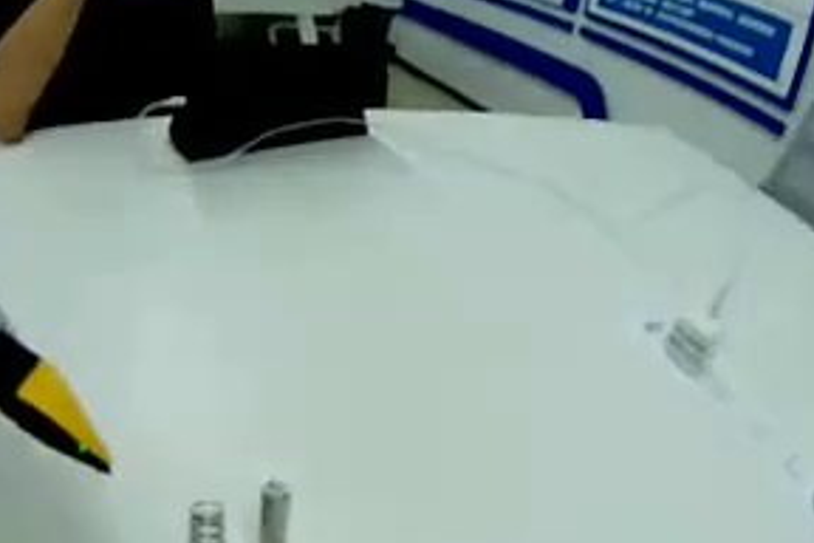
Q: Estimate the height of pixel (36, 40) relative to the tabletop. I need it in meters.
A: It's 0.114 meters up.
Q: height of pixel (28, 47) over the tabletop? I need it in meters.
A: It's 0.106 meters up.
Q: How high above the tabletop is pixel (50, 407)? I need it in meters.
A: It's 0.075 meters up.
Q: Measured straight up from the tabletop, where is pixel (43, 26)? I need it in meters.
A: Its height is 0.129 meters.
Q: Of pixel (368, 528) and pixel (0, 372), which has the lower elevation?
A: Pixel (368, 528) is lower.
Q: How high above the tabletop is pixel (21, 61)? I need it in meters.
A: It's 0.091 meters up.
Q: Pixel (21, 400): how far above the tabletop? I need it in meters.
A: It's 0.078 meters up.
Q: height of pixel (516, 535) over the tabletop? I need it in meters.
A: It's 0.000 meters up.
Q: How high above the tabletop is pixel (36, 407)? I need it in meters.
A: It's 0.076 meters up.
